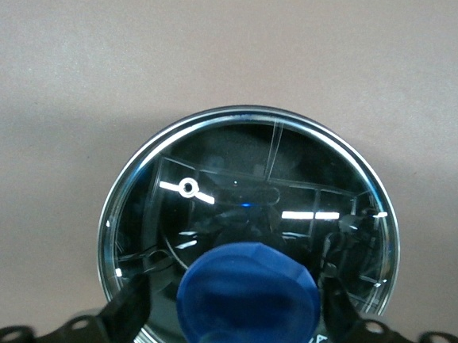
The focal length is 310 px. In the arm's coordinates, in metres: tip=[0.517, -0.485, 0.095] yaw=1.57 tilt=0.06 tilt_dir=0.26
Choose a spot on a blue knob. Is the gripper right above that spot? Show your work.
Blue knob: at (248, 298)
Where the gripper would land: (237, 295)
Gap right in the picture ≈ 0.006 m
Gap up in the picture ≈ 0.016 m
Picture right, in the arm's axes = (cos(yaw), sin(yaw)) = (cos(1.57), sin(1.57)) = (0.001, 1.000)
Picture up, in the arm's axes = (-sin(yaw), cos(yaw)) = (-1.000, 0.001)
Move = gap right · picture right + gap up · picture up = 0.006 · (0.001, 1.000) + 0.016 · (-1.000, 0.001) = (-0.016, 0.006) m
Goal = tip + move = (0.517, -0.485) + (-0.016, 0.006) = (0.501, -0.479) m
Distance to move = √((-0.016)² + 0.006²) = 0.017 m
Lined up (within 0.02 m)? 0.017 < 0.02, so yes
